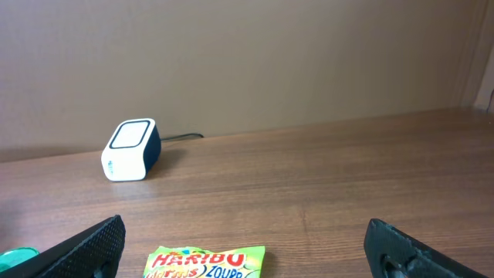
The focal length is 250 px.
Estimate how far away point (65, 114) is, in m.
0.627
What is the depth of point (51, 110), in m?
0.623
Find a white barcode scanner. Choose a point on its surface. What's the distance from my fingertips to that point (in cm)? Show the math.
Where the fingertips would meet: pixel (244, 230), depth ≈ 9.5 cm
White barcode scanner: pixel (133, 150), depth ≈ 48.2 cm
Ahead = object depth - fingertip depth = 48.2 - 9.5 = 38.7 cm
Right of the fingertips ≈ -21.5 cm
Down from the fingertips ≈ -1.1 cm
Straight-line distance = √(ahead² + right² + down²) = √(38.7² + (-21.5)² + (-1.1)²) = 44.3 cm
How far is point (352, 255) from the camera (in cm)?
28.5
